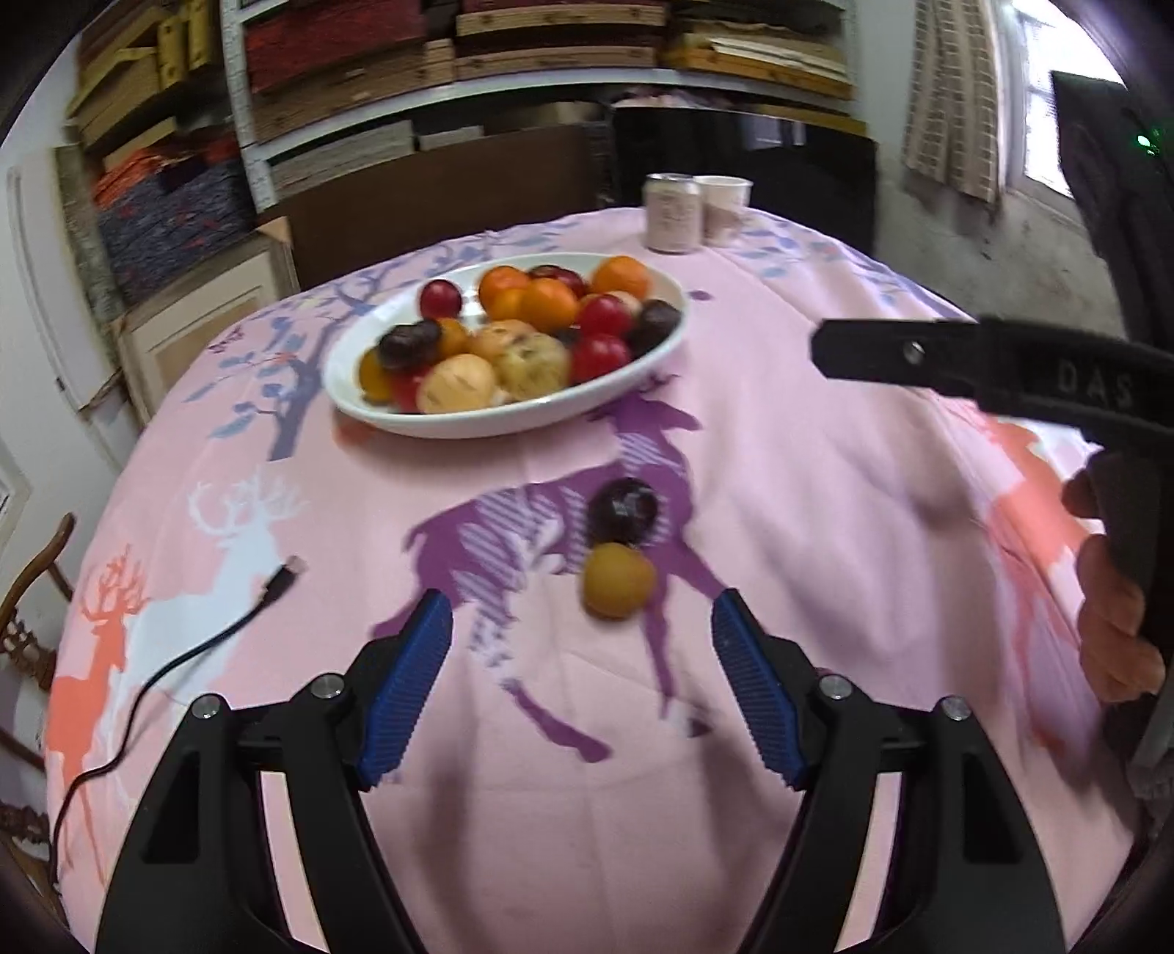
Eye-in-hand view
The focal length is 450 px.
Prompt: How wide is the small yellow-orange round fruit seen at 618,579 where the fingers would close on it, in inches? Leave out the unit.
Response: 1.1

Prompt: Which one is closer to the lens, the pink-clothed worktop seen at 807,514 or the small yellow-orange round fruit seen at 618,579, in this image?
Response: small yellow-orange round fruit

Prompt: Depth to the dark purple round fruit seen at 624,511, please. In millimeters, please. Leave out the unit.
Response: 175

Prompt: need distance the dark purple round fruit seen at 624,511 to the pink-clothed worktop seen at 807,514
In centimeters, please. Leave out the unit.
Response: 9.1

